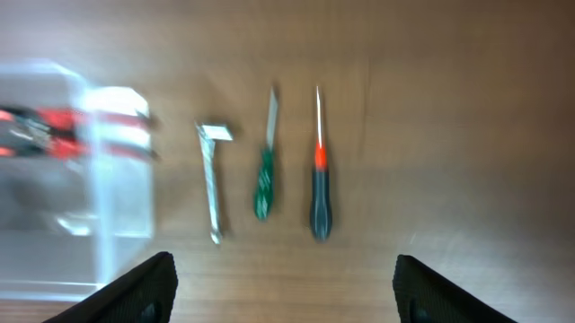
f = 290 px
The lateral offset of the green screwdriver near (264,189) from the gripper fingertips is 21 mm to the left.
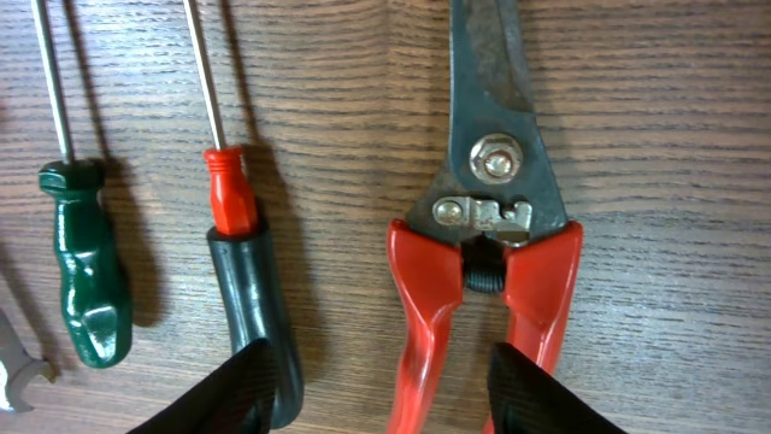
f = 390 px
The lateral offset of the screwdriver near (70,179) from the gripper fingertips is 91 mm to the left.
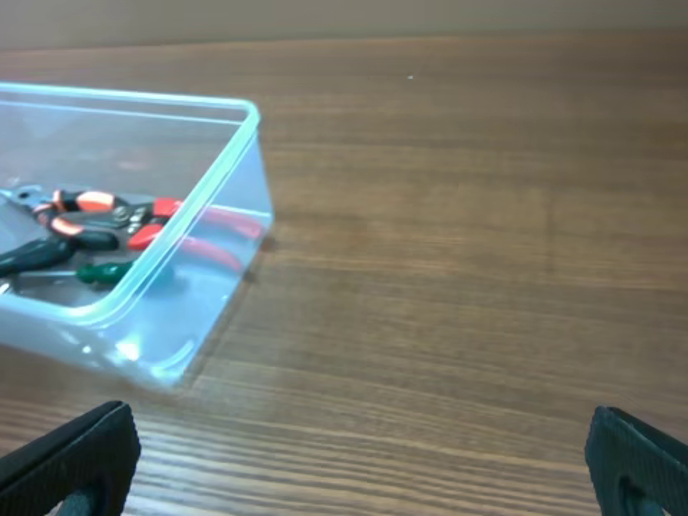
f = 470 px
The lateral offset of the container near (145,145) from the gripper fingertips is 180 mm to the left.
